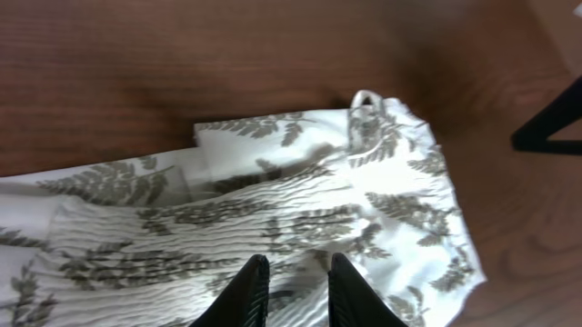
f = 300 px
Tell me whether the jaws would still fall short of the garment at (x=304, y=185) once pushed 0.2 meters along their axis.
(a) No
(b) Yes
(a) No
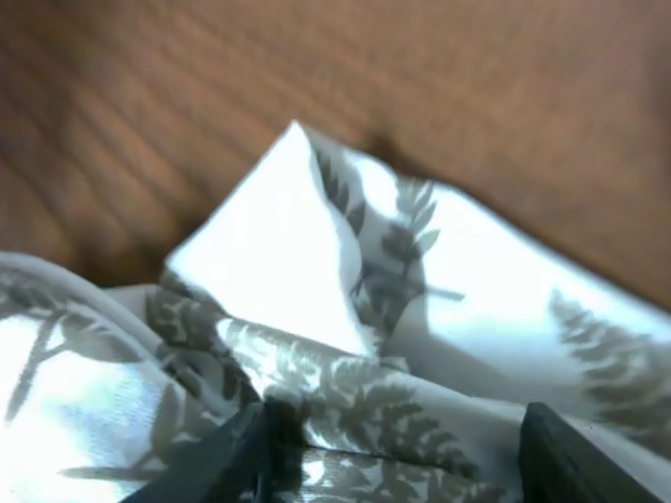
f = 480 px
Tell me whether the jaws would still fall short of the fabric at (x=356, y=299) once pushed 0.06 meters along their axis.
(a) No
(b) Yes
(a) No
